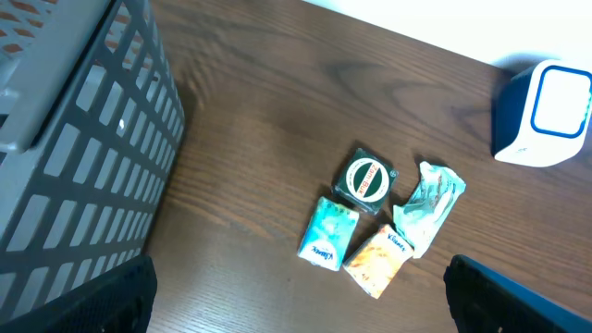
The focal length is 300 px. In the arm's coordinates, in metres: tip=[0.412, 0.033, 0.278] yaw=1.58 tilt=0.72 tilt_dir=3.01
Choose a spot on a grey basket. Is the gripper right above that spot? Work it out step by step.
Grey basket: at (93, 115)
Going straight down, the gripper lands at: (267, 253)
Error right in the picture ≈ -0.103 m
Error up in the picture ≈ 0.076 m
Picture right, in the arm's axes = (cos(yaw), sin(yaw)) = (cos(1.58), sin(1.58)) = (-0.009, 1.000)
Picture up, in the arm's axes = (-sin(yaw), cos(yaw)) = (-1.000, -0.009)
Move = error right · picture right + error up · picture up = -0.103 · (-0.009, 1.000) + 0.076 · (-1.000, -0.009) = (-0.075, -0.104) m
New position = tip + move = (0.412, 0.033) + (-0.075, -0.104) = (0.337, -0.071) m
Distance to move = √((-0.075)² + (-0.104)²) = 0.128 m
Lined up (within 0.02 m)? 0.128 ≥ 0.02, so no
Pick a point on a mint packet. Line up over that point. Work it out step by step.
Mint packet: at (418, 217)
Going straight down, the gripper lands at: (267, 253)
Error right in the picture ≈ 0.179 m
Error up in the picture ≈ 0.042 m
Picture right, in the arm's axes = (cos(yaw), sin(yaw)) = (cos(1.58), sin(1.58)) = (-0.009, 1.000)
Picture up, in the arm's axes = (-sin(yaw), cos(yaw)) = (-1.000, -0.009)
Move = error right · picture right + error up · picture up = 0.179 · (-0.009, 1.000) + 0.042 · (-1.000, -0.009) = (-0.044, 0.179) m
New position = tip + move = (0.412, 0.033) + (-0.044, 0.179) = (0.368, 0.212) m
Distance to move = √((-0.044)² + 0.179²) = 0.184 m
Lined up before moving (within 0.02 m)? 0.184 ≥ 0.02, so no
